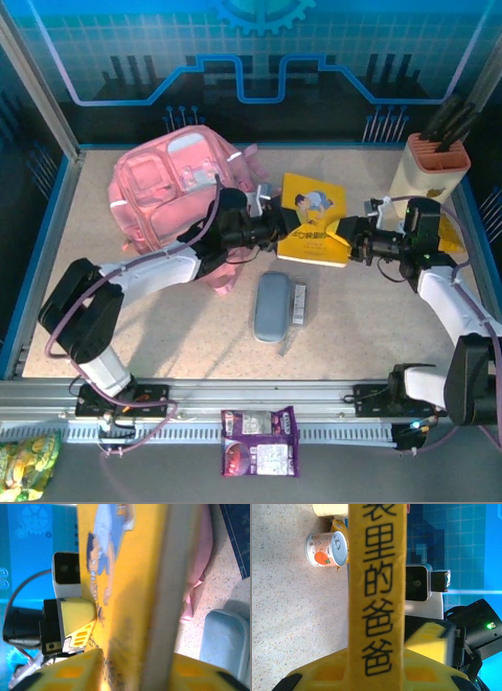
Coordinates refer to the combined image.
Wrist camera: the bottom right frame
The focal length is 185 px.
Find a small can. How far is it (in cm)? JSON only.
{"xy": [326, 550], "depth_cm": 37.2}
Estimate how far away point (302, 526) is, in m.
0.38
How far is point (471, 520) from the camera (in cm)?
53.4
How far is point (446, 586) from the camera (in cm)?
19.9
